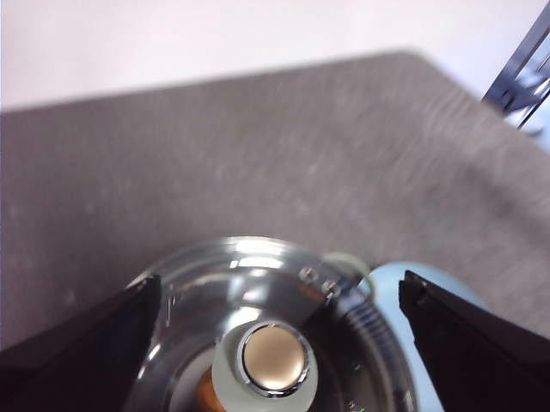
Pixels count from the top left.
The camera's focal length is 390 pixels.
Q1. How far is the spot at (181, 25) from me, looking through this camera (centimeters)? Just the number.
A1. 64.6

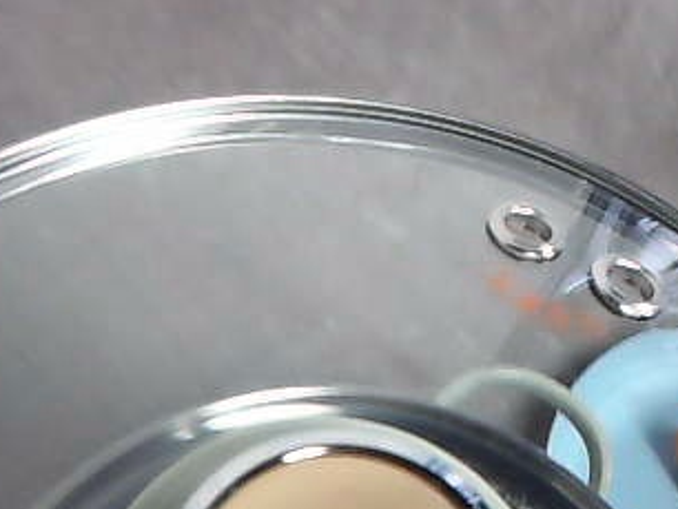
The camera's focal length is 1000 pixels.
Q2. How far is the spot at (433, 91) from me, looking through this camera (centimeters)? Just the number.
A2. 64.0

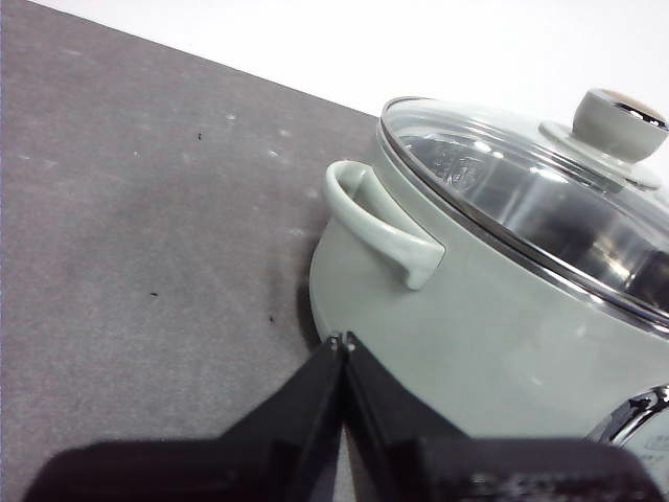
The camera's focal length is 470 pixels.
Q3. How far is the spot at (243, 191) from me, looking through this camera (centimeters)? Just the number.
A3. 42.6

